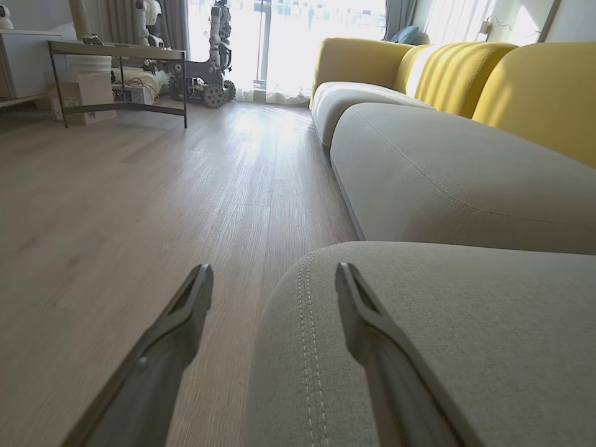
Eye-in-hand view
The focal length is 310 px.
Q1. what is distance of the low shelf at <123, 51> to the camera
Give it in feet. A rough figure will do.
A1. 5 ft

Q2. Calculate the distance from the surface at <196, 408> to the low shelf at <123, 51>. Give it in feet. A rough figure will do.
A2. 6 ft

Q3. Please report how much more distance separates the camera from the surface at <77, 36> than from the surface at <467, 341>. Give it in feet. A rough figure will do.
A3. 6 ft

Q4. What's the length of the vector from the surface at <294, 113> to the surface at <535, 385>, in feet? A rough figure will do.
A4. 10 ft

Q5. Quick sanity check: the surface at <306, 126> more than 4 ft out from the camera?
A5. yes

Q6. i need the depth for the surface at <294, 113>
Give it in feet. A rough figure will do.
A6. 10 ft

Q7. Estimate how far from the lens the surface at <486, 22> is. Give it in feet. A rough figure will do.
A7. 6 ft

Q8. 1 ft: is the surface at <535, 385> farther than that from the camera?
A8. no

